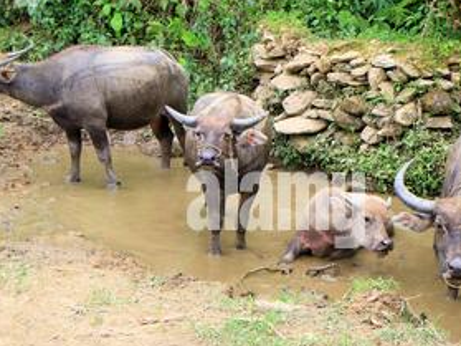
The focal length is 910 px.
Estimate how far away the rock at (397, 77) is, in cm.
1004.3
